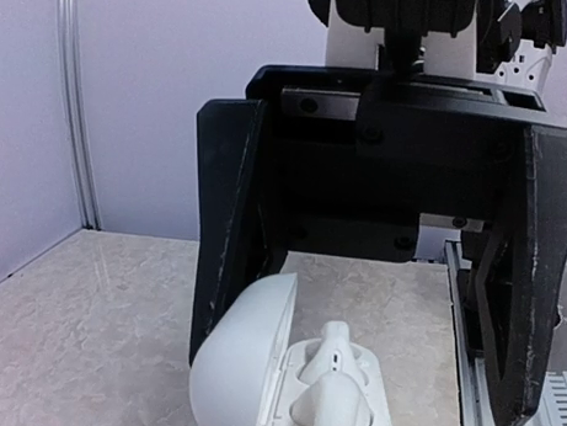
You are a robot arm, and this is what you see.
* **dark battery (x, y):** Not visible.
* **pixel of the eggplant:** Eggplant not found.
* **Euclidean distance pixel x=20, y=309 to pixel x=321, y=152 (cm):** 59.8
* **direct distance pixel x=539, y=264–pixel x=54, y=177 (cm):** 88.8
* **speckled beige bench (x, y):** x=83, y=335
